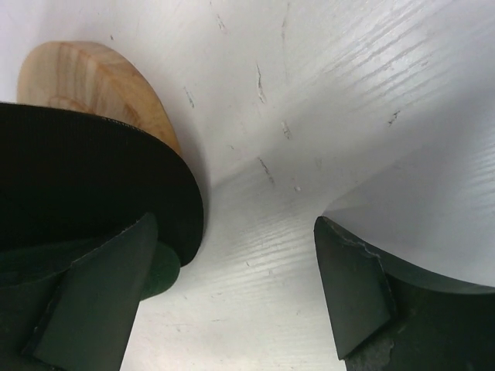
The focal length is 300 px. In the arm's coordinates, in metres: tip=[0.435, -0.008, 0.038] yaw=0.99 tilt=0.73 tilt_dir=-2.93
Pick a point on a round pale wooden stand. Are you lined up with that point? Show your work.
Round pale wooden stand: at (81, 76)
Spot straight below the gripper: (256, 208)
Gap right in the image: about -0.098 m
Gap up in the image: about 0.066 m
Image right, in the arm's axes = (cos(yaw), sin(yaw)) = (cos(0.99), sin(0.99)) = (0.549, 0.836)
Image up, in the arm's axes = (-sin(yaw), cos(yaw)) = (-0.836, 0.549)
Move = gap right * image right + gap up * image up = -0.098 * (0.549, 0.836) + 0.066 * (-0.836, 0.549) = (-0.109, -0.046) m
Goal = tip + move = (0.435, -0.008) + (-0.109, -0.046) = (0.326, -0.054) m
Distance to move = sqrt((-0.109)^2 + (-0.046)^2) = 0.118 m
Lined up (within 0.02 m)? 0.118 >= 0.02, so no
